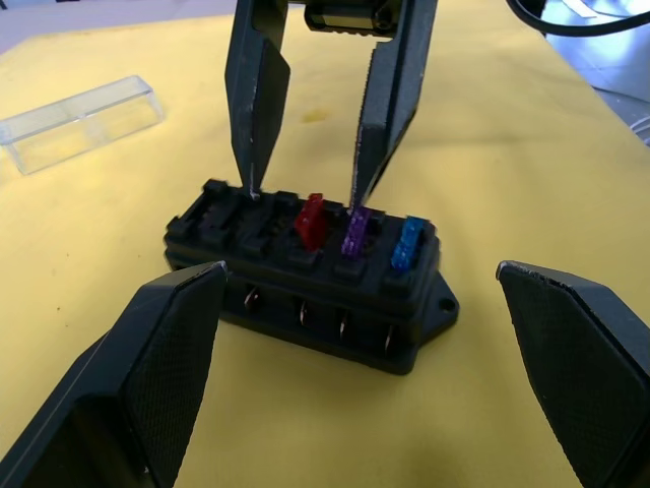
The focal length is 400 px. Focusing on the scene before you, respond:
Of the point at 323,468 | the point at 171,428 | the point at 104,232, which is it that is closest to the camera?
the point at 171,428

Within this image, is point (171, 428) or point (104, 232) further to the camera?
point (104, 232)

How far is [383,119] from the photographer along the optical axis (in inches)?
4.89

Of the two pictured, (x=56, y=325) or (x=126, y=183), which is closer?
(x=56, y=325)

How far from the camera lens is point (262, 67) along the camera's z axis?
14.1 centimetres

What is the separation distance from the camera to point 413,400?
0.397ft

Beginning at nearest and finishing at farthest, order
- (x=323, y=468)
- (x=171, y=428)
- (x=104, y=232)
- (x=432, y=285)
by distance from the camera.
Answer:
(x=171, y=428)
(x=323, y=468)
(x=432, y=285)
(x=104, y=232)

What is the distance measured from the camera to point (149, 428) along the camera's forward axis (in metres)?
0.063

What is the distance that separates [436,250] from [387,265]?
2.1cm

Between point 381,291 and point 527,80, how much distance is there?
0.220 m

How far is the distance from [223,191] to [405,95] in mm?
74

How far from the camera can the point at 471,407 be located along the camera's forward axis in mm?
117

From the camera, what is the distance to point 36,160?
0.806 ft

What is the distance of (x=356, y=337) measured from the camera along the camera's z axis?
5.05 inches

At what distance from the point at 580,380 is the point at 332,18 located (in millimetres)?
149

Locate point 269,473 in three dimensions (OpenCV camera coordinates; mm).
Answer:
(-14, 63, 109)

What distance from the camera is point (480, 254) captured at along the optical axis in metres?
0.158

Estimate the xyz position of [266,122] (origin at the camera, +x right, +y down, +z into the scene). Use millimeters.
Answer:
(-21, -44, 152)

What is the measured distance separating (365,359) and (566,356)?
0.064 meters

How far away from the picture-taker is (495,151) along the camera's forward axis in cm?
20.8

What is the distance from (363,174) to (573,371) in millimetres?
82

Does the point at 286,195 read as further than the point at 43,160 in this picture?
No

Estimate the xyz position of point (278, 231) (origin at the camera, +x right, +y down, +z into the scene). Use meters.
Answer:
(-0.015, -0.003, 0.141)
